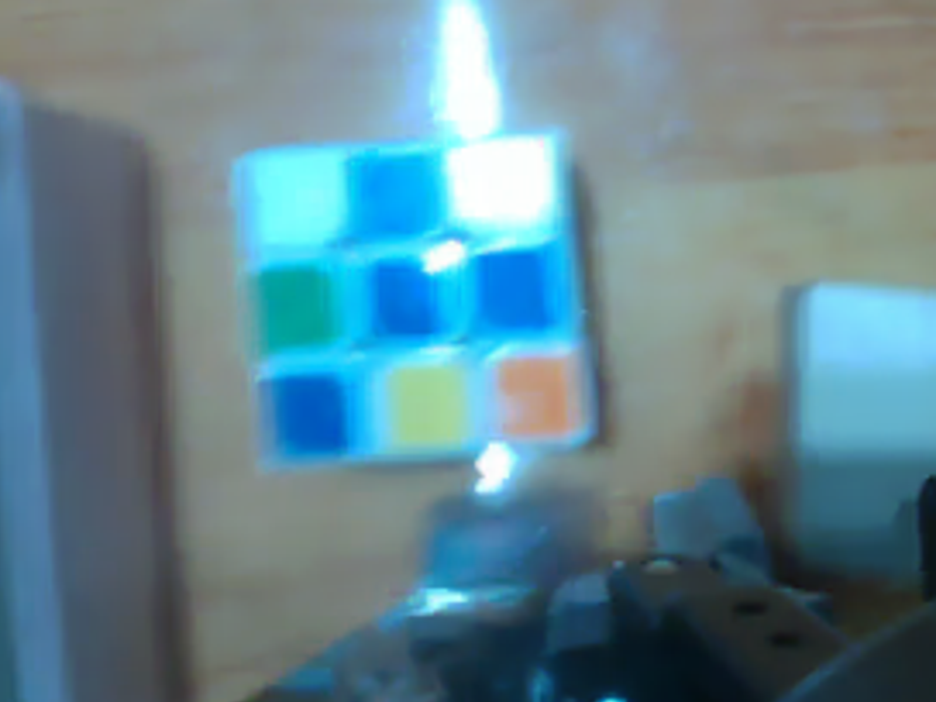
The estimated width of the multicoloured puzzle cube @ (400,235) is 57 mm.
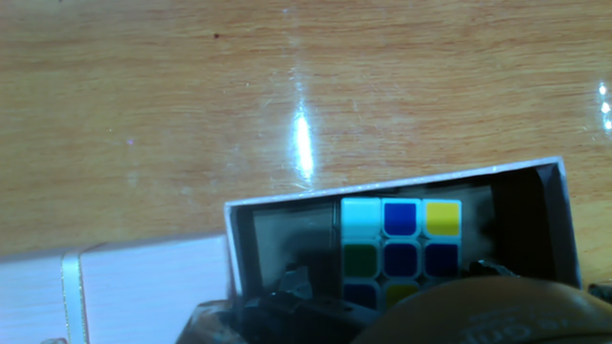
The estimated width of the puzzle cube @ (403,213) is 17 mm.
